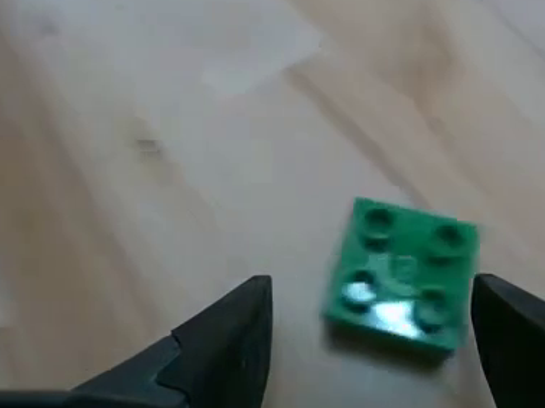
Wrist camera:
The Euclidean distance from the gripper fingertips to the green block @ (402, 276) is 9 millimeters.
